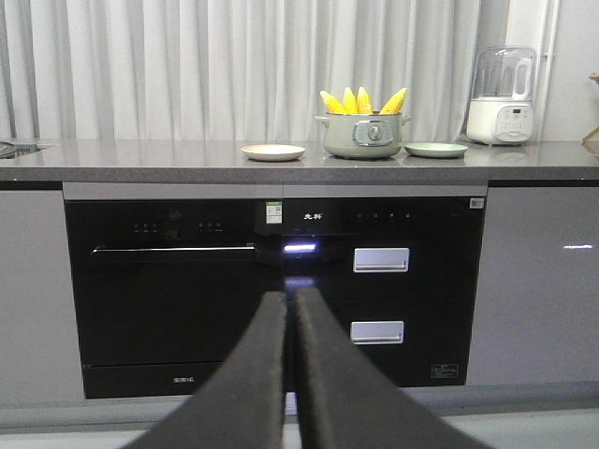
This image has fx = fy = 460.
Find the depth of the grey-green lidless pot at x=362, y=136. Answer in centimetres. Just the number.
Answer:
133.7
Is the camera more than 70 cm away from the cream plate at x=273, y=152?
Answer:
yes
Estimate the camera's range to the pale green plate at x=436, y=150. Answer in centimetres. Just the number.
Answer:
142.4
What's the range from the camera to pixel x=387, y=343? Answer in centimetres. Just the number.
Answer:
143.5
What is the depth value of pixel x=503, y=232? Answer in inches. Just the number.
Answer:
53.7
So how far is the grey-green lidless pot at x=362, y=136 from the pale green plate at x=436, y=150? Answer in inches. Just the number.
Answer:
10.1
